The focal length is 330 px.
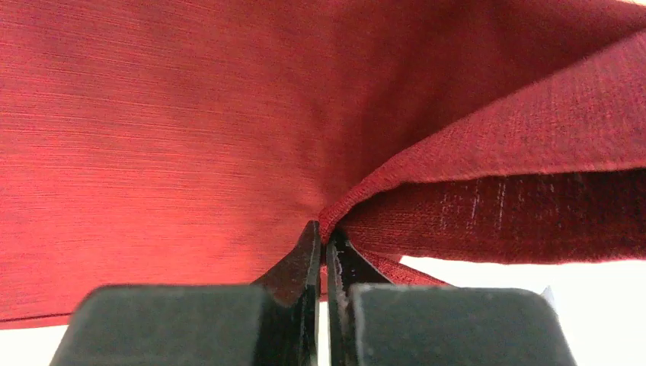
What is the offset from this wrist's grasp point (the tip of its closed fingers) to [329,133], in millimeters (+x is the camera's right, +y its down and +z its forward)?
(3, -47, 31)

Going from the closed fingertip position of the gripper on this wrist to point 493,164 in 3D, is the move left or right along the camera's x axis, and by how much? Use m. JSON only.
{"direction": "right", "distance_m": 0.061}

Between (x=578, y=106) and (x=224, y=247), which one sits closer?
(x=578, y=106)

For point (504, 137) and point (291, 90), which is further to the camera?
point (291, 90)

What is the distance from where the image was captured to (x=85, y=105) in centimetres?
14.0

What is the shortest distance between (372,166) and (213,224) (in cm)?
10.1

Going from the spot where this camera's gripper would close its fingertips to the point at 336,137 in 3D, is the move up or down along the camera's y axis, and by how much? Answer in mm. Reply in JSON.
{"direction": "up", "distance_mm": 45}

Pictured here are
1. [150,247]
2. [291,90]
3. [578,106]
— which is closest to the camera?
[578,106]

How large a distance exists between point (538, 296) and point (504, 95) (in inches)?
7.67

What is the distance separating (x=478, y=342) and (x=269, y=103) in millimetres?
148

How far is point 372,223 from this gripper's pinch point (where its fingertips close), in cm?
2.3

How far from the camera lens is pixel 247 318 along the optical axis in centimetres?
3.2

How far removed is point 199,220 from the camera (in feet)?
0.622

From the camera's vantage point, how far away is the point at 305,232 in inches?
4.88

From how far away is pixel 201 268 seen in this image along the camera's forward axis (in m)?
0.212

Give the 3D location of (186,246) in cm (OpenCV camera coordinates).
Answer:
(-8.5, 3.6, 19.9)

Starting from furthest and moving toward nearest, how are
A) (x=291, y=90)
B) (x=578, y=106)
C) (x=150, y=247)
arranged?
1. (x=150, y=247)
2. (x=291, y=90)
3. (x=578, y=106)

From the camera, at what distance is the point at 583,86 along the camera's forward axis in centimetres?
11.0

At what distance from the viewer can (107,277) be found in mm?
197

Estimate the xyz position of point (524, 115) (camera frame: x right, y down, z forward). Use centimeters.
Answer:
(7.0, -2.5, 11.6)

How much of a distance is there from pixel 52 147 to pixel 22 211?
0.132 feet

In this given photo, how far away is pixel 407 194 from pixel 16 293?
0.223m

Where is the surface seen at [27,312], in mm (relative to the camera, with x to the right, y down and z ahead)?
(-178, 75, 195)

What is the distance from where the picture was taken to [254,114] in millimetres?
163

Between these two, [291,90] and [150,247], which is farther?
[150,247]

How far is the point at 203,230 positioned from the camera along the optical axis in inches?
7.68

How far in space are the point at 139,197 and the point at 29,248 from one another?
6.4 centimetres
